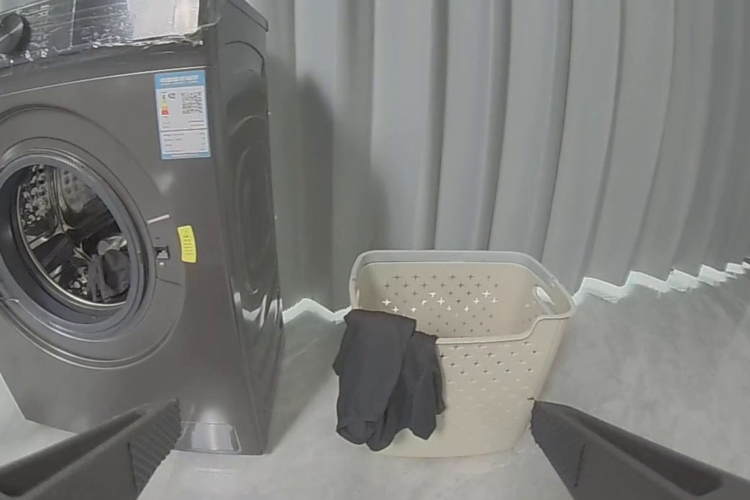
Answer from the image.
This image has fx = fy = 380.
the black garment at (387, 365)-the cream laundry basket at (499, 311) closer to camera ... black garment
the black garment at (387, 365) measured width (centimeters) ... 16.0
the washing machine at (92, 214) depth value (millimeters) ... 810
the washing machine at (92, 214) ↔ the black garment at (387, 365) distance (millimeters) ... 766
